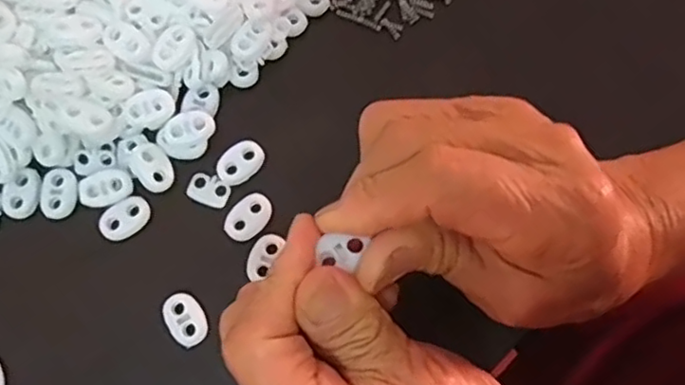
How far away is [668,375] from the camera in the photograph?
30.3cm

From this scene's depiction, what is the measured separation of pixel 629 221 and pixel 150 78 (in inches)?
7.99

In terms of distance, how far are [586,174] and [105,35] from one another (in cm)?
20.9

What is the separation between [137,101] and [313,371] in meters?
0.15

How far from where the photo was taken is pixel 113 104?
0.28 metres

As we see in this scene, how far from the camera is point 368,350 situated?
0.19 metres

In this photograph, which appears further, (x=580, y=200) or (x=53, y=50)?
(x=53, y=50)

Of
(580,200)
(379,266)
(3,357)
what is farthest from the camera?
(3,357)

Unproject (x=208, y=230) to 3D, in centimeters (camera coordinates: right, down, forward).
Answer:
(-5.9, 1.7, 27.9)

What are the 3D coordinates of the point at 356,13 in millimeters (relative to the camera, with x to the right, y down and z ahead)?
(7, -86, 302)

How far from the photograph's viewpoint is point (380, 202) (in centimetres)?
18.2

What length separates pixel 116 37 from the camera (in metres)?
0.27

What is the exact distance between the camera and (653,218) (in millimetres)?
225

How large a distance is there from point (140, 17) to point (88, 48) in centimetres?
2.6

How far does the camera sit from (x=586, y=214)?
170mm

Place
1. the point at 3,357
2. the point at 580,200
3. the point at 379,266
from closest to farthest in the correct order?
the point at 580,200 < the point at 379,266 < the point at 3,357

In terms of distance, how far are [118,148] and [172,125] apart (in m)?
0.03

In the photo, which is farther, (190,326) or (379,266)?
(190,326)

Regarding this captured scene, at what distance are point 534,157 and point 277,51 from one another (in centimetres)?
15.5

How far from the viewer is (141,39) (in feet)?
0.89

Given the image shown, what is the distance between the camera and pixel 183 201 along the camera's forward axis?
11.09 inches

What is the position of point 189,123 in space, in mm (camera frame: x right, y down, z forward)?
(-68, -30, 279)

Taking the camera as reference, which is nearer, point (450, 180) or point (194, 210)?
point (450, 180)
